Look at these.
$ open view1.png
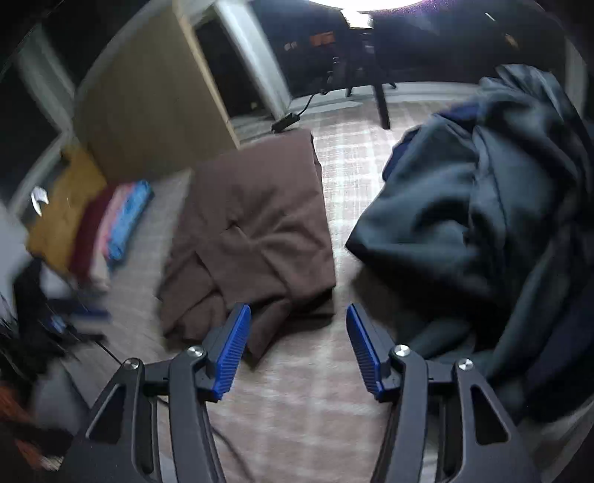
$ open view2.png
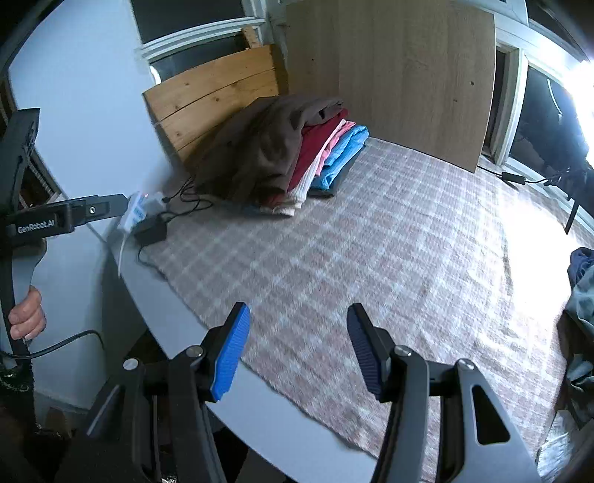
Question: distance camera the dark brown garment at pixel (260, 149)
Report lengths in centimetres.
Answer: around 31.7 cm

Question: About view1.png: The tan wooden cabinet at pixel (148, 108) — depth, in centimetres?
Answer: around 36.7 cm

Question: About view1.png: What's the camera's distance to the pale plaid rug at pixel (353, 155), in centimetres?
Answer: around 33.4 cm

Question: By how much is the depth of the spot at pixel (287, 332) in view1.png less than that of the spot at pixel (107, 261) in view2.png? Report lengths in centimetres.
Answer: 22.5 cm

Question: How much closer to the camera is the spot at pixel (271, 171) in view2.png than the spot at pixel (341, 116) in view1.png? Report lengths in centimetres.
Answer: 10.9 cm

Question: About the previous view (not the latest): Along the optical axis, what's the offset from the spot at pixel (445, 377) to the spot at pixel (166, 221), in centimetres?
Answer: around 36.2 cm

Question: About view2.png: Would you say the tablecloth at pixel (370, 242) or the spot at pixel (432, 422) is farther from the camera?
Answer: the tablecloth at pixel (370, 242)

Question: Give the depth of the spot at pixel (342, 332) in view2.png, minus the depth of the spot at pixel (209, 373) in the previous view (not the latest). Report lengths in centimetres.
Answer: 18.4 cm

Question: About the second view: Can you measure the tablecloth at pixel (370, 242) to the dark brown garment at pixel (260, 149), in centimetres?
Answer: around 21.6 cm

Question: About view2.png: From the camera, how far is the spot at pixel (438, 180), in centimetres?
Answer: around 38.9 cm

